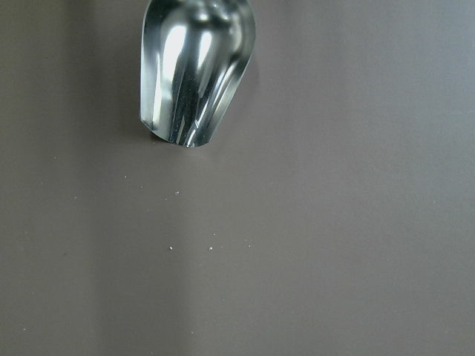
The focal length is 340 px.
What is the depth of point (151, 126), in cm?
31.6
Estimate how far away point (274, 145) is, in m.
0.332
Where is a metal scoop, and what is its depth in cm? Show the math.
Position in the image: (197, 41)
Edges: (141, 71), (242, 74)
Span in pixels = sqrt((242 - 141)**2 + (74 - 71)**2) = 101 px
Actual span ~ 8.9 cm
Distance = focal length * actual span / span in pixels = 340 * 8.9 / 101 = 30.0 cm
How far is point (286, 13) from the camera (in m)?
0.325
